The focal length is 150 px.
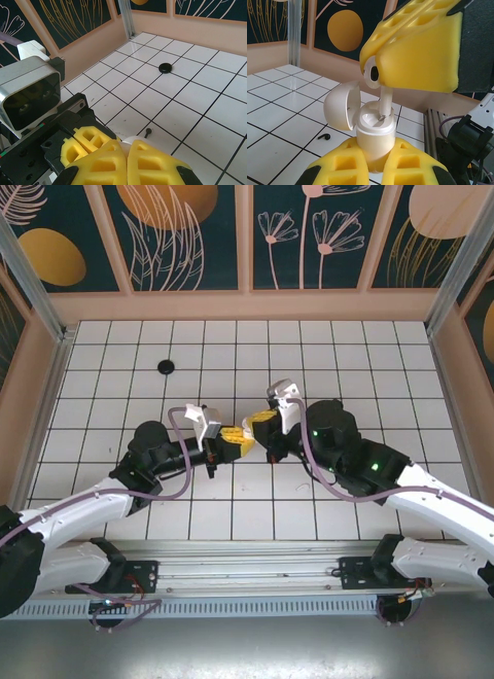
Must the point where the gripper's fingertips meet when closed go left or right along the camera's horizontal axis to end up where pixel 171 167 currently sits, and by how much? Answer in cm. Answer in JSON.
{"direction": "right", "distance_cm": 1.7}

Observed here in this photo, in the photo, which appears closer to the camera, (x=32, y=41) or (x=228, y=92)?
(x=32, y=41)

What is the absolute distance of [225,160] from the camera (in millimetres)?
329

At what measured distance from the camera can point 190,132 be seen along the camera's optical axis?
38.9cm

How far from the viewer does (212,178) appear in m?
0.31

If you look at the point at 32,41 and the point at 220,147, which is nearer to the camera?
the point at 32,41

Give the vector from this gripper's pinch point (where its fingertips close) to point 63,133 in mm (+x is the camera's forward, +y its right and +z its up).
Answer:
(41, -55, -1)

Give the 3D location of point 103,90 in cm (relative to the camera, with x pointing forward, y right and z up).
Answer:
(57.7, -7.5, 1.3)

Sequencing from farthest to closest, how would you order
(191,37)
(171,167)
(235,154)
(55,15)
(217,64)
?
(191,37), (55,15), (217,64), (235,154), (171,167)

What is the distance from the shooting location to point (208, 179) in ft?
1.03

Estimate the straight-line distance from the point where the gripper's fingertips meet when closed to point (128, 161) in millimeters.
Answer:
26

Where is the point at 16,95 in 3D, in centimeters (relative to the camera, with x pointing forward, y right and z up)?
(8.9, -6.3, -0.1)

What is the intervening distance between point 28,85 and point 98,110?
1.402 ft

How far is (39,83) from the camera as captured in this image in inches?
3.90

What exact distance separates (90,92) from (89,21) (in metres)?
0.35

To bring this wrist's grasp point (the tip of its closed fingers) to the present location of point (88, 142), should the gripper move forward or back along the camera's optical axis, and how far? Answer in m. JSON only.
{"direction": "forward", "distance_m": 0.036}

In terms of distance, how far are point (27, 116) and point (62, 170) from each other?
0.05 metres

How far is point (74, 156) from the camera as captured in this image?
0.408 feet

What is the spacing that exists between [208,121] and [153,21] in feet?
1.78

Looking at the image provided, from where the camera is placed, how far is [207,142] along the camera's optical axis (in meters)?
0.36

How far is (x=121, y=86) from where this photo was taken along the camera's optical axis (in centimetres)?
57.0

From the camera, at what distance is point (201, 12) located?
546 mm

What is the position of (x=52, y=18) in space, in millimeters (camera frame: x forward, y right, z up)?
(594, -276, 298)

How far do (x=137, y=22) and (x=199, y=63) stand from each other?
1.397 feet

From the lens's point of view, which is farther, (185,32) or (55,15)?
(185,32)

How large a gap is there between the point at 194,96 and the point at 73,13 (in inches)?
22.74

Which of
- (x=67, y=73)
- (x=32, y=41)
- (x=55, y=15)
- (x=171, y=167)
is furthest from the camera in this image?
(x=67, y=73)
